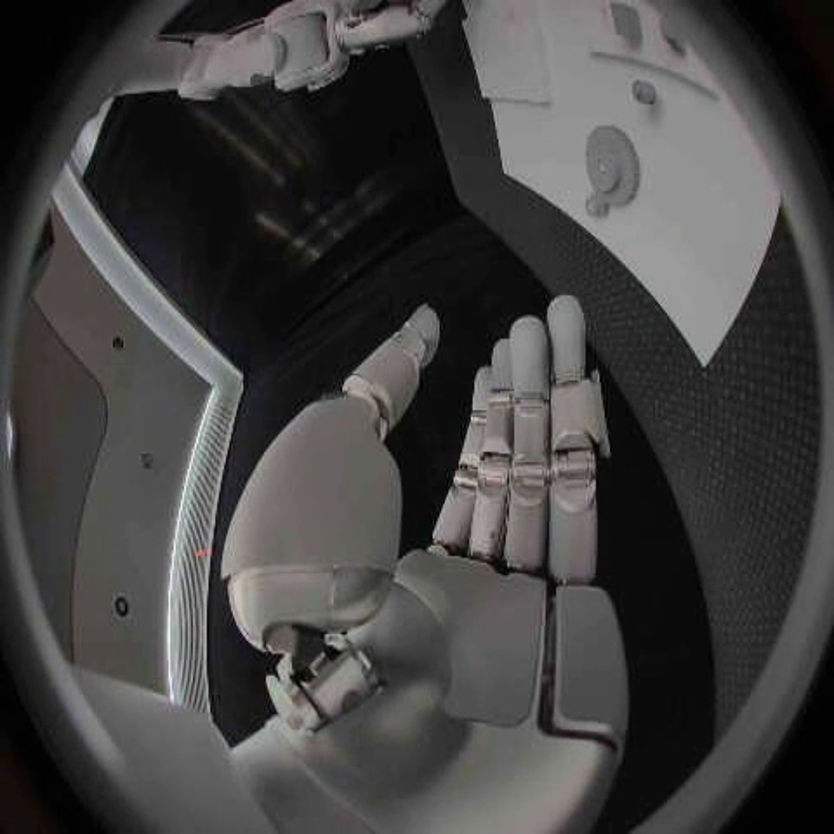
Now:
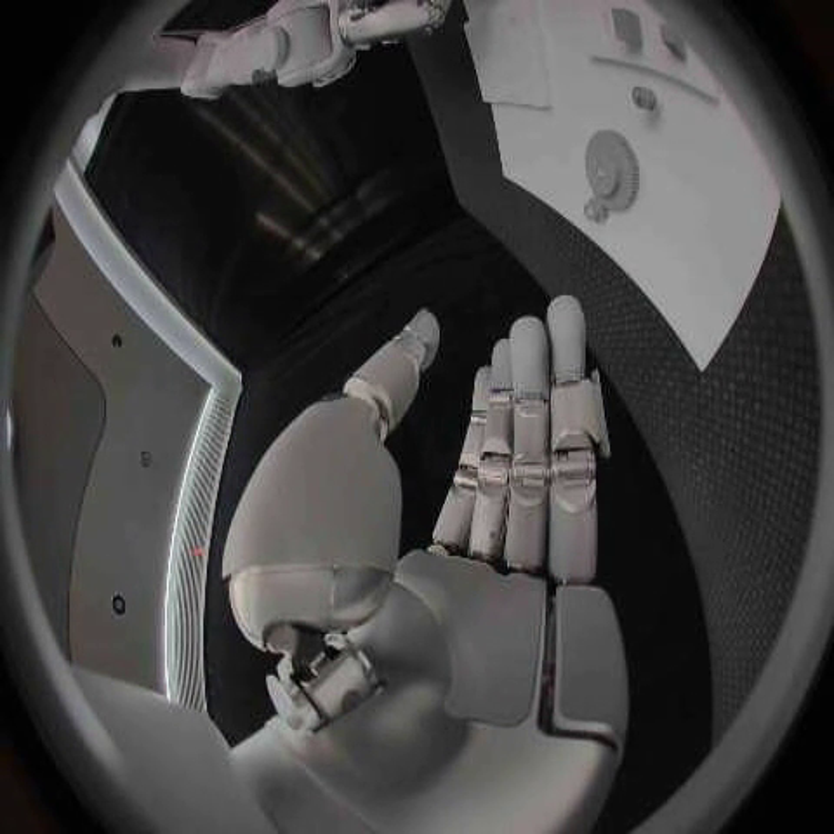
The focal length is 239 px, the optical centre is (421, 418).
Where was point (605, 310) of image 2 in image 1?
[606, 306]
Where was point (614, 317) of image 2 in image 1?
[615, 313]
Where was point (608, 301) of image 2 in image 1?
[610, 297]
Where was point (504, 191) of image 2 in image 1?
[504, 188]
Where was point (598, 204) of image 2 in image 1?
[599, 199]
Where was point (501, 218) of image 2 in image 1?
[501, 215]
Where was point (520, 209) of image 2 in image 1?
[520, 206]
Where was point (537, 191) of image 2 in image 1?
[537, 188]
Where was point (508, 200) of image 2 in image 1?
[507, 197]
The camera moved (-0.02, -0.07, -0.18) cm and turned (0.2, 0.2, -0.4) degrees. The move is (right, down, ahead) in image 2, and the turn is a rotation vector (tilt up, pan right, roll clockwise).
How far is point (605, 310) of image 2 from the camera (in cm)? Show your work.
Match in image 1: (606, 306)
Lens distortion: too large to triangulate
Depth ≈ 23.0 cm
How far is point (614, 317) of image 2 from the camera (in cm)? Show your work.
Match in image 1: (615, 313)
Lens distortion: too large to triangulate
Depth ≈ 21.8 cm
